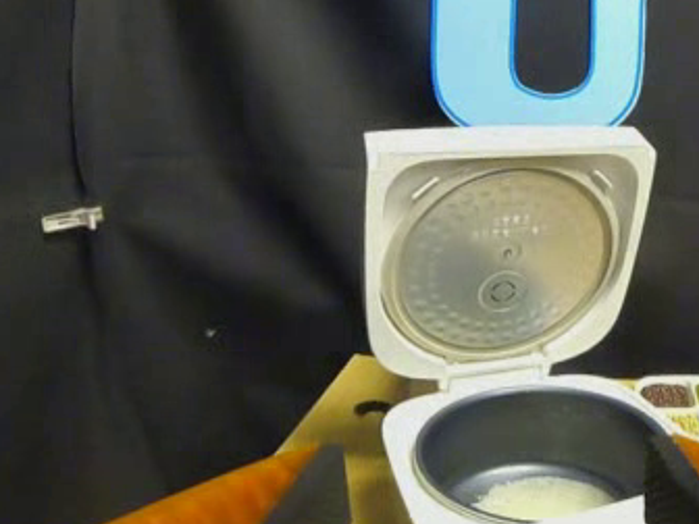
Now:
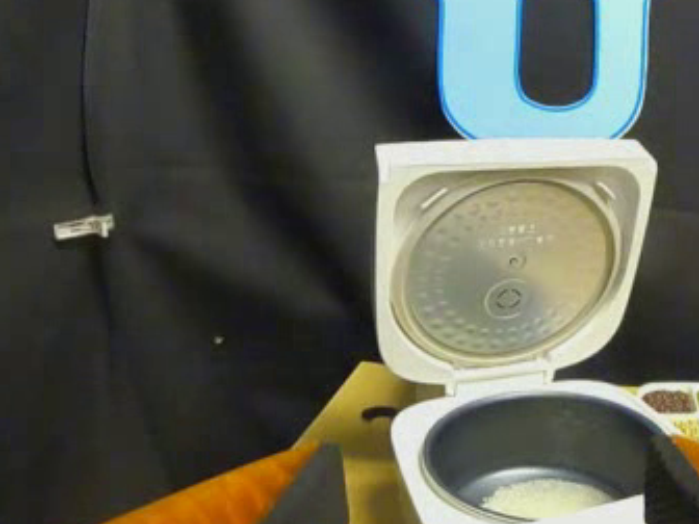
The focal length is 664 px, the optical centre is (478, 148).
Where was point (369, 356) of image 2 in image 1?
[361, 350]
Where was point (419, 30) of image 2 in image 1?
[412, 16]
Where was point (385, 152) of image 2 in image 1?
[375, 141]
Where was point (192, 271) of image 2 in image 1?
[183, 263]
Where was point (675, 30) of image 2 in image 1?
[672, 16]
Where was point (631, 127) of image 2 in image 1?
[628, 115]
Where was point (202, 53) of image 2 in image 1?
[192, 41]
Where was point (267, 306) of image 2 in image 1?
[259, 299]
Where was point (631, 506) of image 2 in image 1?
[630, 506]
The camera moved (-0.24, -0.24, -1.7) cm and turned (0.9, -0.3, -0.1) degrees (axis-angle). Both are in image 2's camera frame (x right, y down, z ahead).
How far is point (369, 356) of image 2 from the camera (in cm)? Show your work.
Same point in image 1: (361, 350)
Lens distortion: too large to triangulate
Depth ≈ 96.9 cm
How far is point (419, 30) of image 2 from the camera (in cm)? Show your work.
Same point in image 1: (412, 16)
Lens distortion: too large to triangulate
Depth ≈ 89.8 cm
